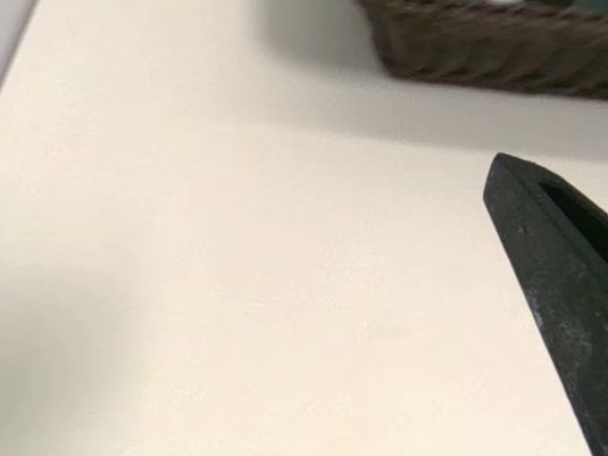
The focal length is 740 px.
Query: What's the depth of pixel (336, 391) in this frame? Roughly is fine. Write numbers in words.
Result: Forty centimetres.
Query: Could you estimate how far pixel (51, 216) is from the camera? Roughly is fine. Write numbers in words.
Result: Forty-four centimetres.
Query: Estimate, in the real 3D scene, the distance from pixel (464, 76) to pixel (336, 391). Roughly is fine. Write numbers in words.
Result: Twenty-two centimetres.
